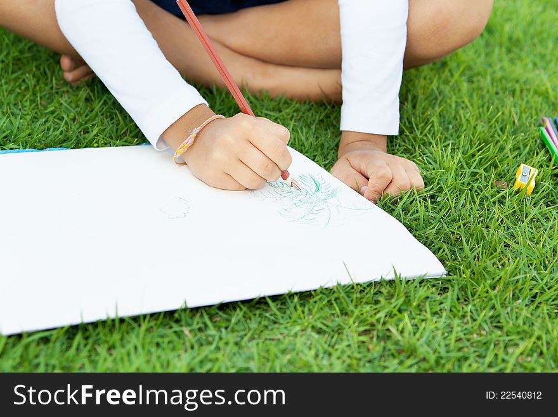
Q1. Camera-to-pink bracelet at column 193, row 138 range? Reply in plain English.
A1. Looking through the camera, the pink bracelet at column 193, row 138 is about 0.74 meters away.

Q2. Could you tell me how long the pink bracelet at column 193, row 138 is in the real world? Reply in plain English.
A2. Along its longest axis, the pink bracelet at column 193, row 138 measures 0.05 meters.

